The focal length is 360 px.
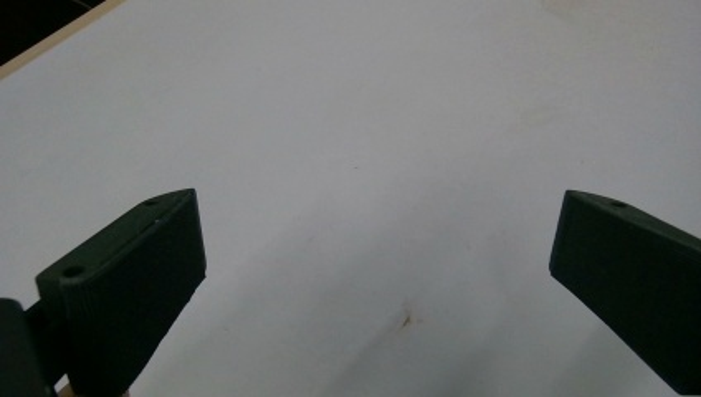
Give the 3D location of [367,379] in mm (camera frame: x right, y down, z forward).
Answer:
(6, 66, 130)

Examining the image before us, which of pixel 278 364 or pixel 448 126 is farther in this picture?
pixel 448 126

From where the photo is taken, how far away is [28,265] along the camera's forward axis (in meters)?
0.19

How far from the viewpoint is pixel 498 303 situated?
0.13 metres

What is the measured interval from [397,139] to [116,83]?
224mm

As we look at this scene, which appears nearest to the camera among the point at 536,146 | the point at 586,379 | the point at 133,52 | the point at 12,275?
the point at 586,379

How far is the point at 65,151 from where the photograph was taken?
23.9 cm

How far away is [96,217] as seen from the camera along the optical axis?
0.20 m

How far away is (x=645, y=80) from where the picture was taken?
17.0cm

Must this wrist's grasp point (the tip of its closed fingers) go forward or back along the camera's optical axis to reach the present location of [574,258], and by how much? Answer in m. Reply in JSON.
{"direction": "back", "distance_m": 0.027}

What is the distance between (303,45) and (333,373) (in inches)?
7.96

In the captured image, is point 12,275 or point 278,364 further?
point 12,275

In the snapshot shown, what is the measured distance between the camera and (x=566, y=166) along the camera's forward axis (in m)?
0.16

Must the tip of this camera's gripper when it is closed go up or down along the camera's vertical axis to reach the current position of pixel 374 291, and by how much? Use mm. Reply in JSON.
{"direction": "down", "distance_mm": 30}

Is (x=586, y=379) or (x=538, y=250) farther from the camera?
(x=538, y=250)

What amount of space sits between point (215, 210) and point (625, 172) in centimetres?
18.9

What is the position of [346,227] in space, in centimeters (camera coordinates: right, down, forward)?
(-0.2, 1.3, 16.4)

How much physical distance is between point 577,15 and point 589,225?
0.18m

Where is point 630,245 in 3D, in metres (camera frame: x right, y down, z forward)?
(0.057, 0.009, 0.072)

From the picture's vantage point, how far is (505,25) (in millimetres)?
210

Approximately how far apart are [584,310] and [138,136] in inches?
10.07

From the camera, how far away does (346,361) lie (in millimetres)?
135

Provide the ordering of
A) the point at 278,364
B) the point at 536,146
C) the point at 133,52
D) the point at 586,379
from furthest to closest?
the point at 133,52 → the point at 536,146 → the point at 278,364 → the point at 586,379

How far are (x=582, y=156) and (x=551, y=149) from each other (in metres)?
0.01

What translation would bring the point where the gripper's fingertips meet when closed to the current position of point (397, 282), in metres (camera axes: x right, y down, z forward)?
(0.009, 0.026, 0.032)

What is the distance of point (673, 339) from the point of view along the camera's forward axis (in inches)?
2.60

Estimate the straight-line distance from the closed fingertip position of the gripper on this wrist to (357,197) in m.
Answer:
0.06
